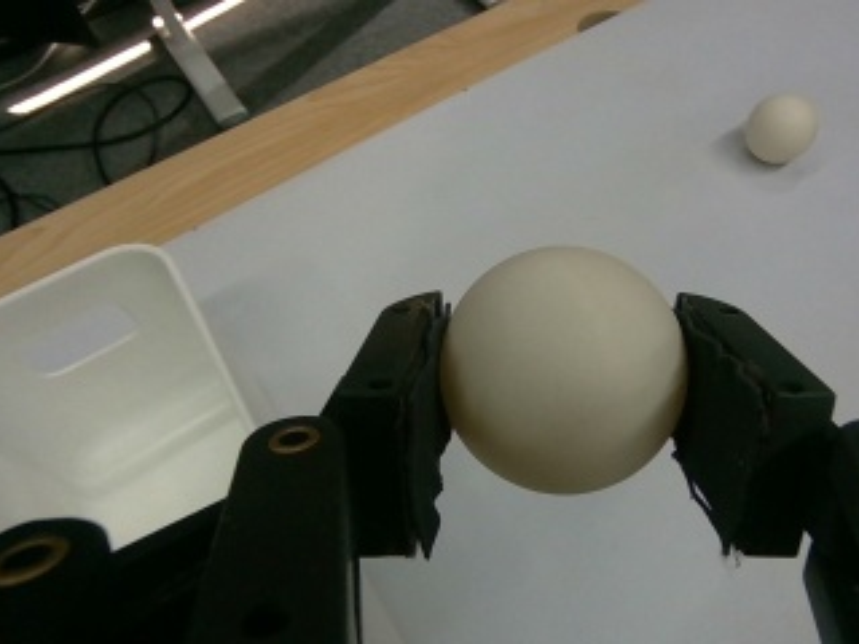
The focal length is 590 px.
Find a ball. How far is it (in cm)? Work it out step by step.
Pixel: (782, 124)
Endpoints: (751, 113), (811, 143)
Apparent size = √((811 − 751)² + (143 − 113)²) = 67 px
Physical size ≈ 3.9 cm
Depth = focal length × physical size ÷ apparent size = 590 × 3.9 ÷ 67 = 34.3 cm
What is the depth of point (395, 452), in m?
0.075
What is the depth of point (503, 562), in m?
0.246
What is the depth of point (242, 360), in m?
0.299
